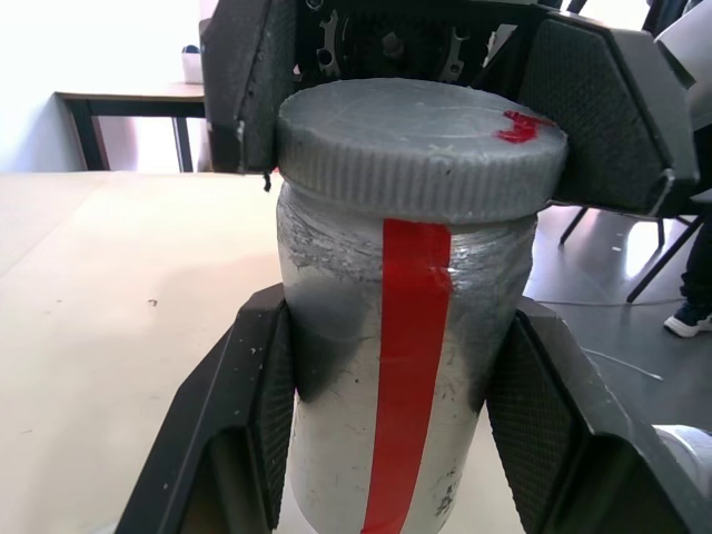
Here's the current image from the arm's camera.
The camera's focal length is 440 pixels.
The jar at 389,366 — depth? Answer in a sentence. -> In camera coordinates, the jar at 389,366 has a depth of 6.9 centimeters.
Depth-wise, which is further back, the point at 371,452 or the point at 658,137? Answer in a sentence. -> Of the point at 371,452 and the point at 658,137, the camera is farther from the point at 371,452.
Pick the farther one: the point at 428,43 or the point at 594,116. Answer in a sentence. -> Between the point at 594,116 and the point at 428,43, the one that lies farther from the camera is the point at 428,43.
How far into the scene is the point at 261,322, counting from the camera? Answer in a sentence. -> The point at 261,322 appears at a camera distance of 7.4 centimeters.
